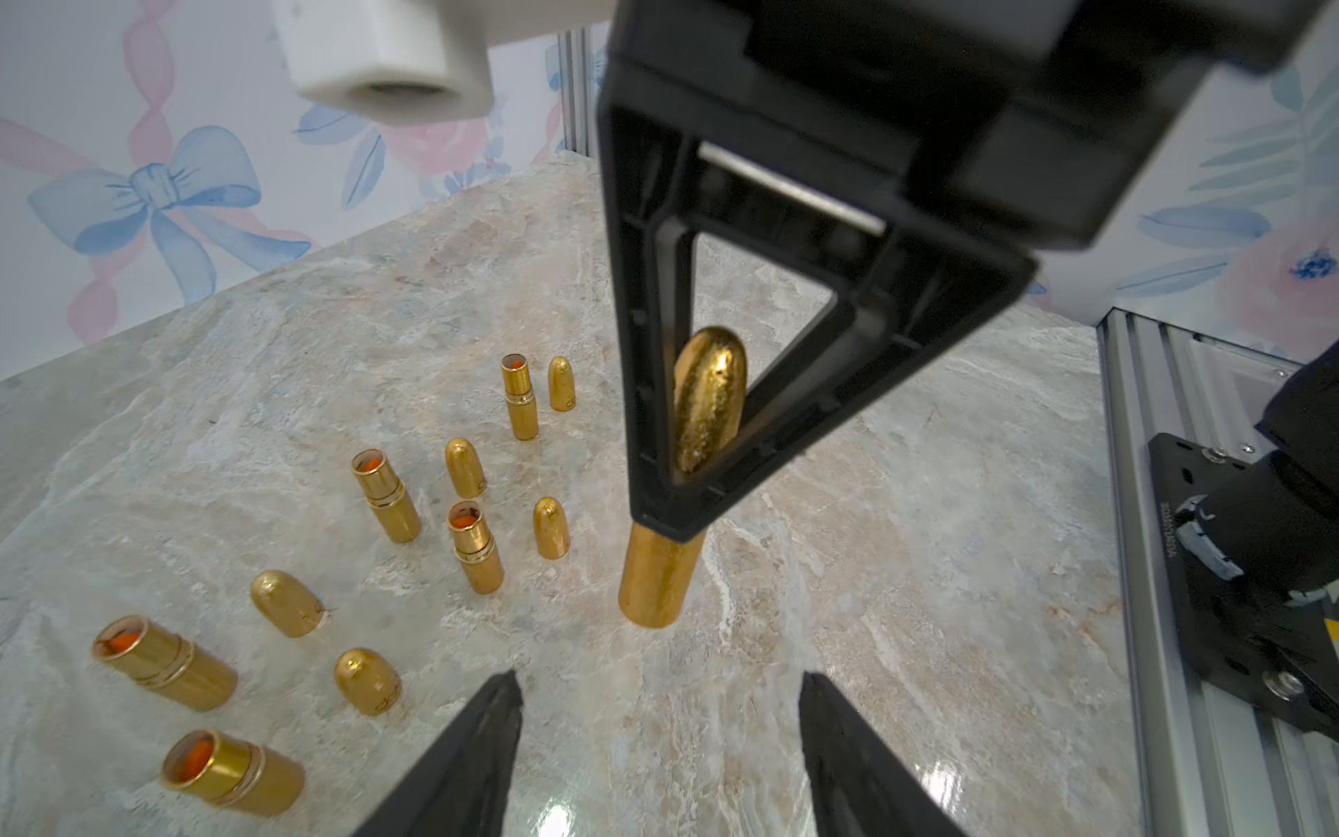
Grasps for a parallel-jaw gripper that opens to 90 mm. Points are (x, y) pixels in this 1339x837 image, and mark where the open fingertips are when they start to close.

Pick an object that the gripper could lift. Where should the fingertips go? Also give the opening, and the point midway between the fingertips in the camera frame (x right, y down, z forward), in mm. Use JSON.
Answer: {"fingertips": [[492, 405], [550, 394]], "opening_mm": 39, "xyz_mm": [-94, -15, 319]}

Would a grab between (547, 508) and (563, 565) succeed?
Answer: Yes

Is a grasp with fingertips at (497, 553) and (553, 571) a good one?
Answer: No

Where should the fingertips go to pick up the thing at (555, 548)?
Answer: [[526, 531], [580, 545]]

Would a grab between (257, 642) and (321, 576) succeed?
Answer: Yes

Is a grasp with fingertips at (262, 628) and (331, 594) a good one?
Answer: Yes

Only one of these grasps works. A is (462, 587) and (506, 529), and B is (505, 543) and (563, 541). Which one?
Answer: A

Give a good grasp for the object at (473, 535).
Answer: [[438, 571], [515, 534]]

